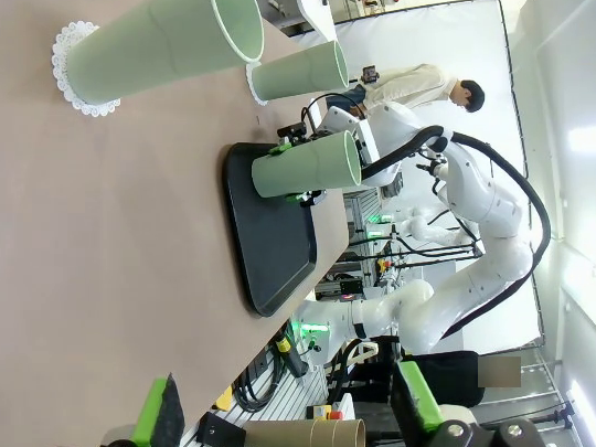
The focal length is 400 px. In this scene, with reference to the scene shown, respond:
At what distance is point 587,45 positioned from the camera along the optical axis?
2753 millimetres

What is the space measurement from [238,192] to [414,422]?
520 mm

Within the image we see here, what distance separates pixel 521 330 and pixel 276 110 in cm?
400.5

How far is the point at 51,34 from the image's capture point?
0.27 metres

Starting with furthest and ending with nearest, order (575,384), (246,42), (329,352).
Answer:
(575,384)
(329,352)
(246,42)

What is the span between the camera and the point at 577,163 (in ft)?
11.43

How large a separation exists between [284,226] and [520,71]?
4.38 m

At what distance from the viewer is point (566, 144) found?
363.4 cm

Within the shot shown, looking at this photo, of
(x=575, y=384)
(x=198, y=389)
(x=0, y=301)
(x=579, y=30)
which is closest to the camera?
(x=0, y=301)

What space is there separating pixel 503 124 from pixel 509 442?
12.545ft

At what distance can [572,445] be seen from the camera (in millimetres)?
3068

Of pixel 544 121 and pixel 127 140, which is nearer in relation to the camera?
pixel 127 140

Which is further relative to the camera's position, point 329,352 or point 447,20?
point 447,20

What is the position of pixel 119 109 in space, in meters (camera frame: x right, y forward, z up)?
(-0.175, 0.358, 0.114)

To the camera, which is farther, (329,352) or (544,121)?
(544,121)

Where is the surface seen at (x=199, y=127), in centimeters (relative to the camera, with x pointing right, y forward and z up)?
(-13.1, 51.3, 12.9)

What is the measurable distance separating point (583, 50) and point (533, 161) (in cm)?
154.9

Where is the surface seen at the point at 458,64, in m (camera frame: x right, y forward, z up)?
(1.435, 3.206, 1.429)

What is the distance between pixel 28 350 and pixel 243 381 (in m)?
0.61

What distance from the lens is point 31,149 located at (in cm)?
25.1

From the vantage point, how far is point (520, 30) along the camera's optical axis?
3.73 meters

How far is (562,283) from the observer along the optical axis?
4183mm

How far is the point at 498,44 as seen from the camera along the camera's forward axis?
10.155 feet
